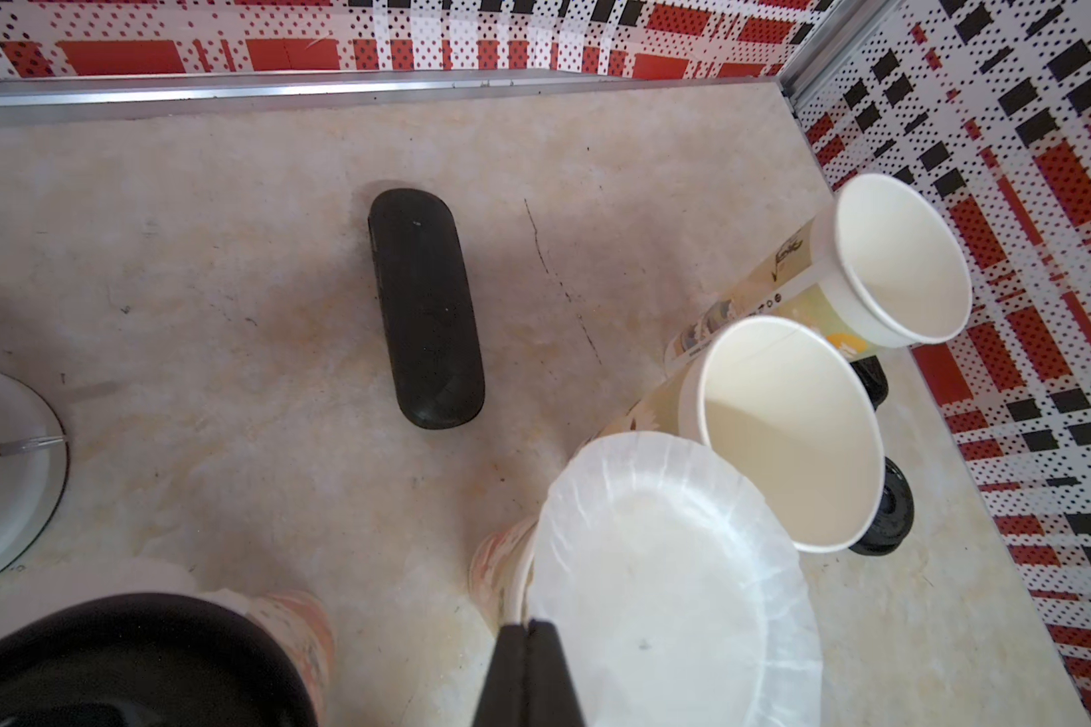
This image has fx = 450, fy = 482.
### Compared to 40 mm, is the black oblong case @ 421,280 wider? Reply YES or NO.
YES

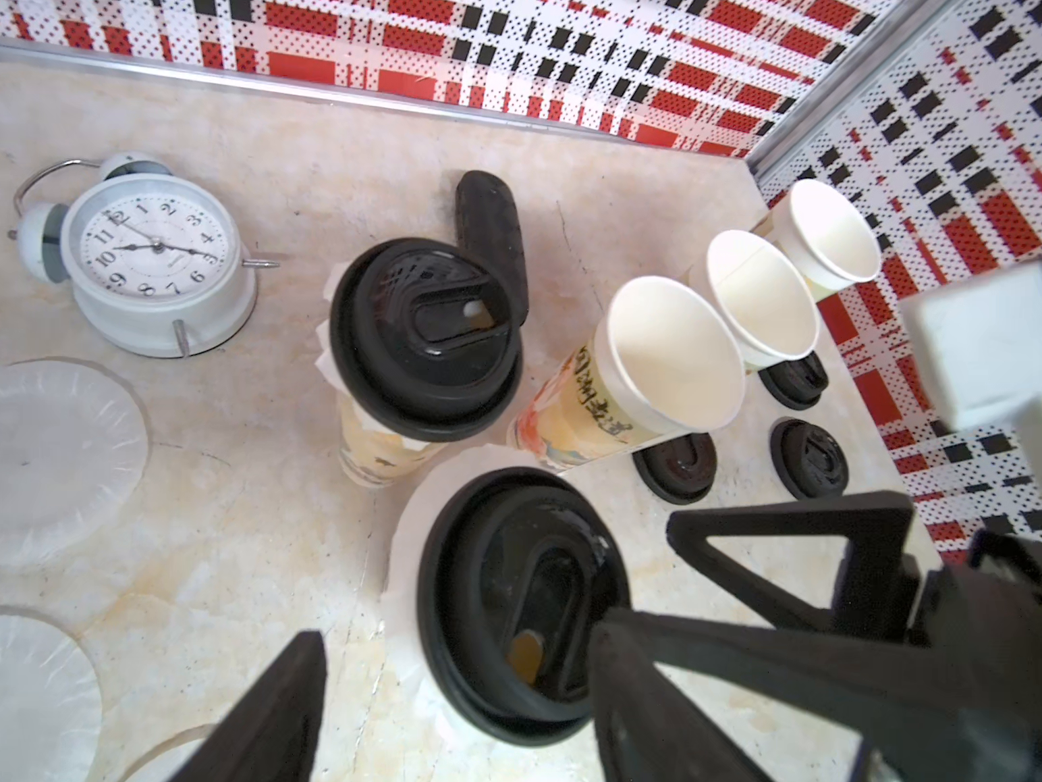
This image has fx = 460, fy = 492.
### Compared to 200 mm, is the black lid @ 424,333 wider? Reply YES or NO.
NO

